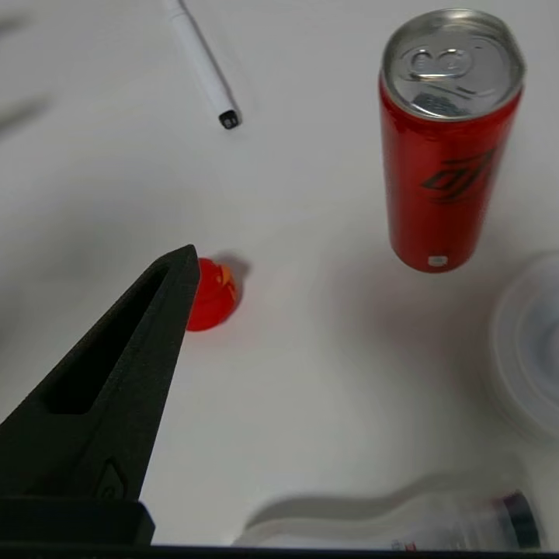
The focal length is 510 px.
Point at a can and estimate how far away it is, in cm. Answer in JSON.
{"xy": [449, 140], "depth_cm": 19.2}
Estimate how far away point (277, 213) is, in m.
0.345
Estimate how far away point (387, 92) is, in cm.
19.3
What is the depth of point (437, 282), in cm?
31.8
